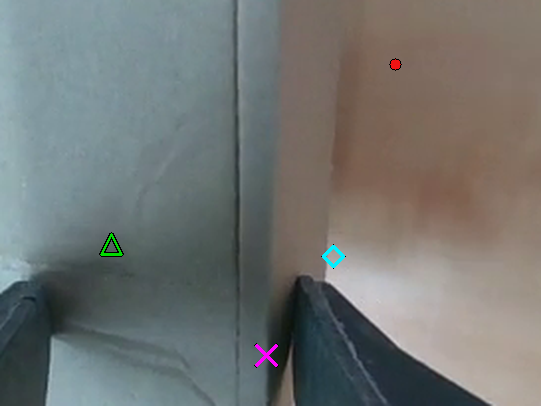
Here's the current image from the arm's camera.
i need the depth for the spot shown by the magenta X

Approximately 134 mm.

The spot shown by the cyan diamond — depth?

Approximately 207 mm.

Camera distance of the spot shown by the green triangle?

Approximately 131 mm.

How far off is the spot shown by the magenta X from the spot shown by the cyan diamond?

Approximately 75 mm.

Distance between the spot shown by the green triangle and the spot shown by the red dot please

Approximately 88 mm.

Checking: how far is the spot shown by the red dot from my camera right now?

Approximately 192 mm.

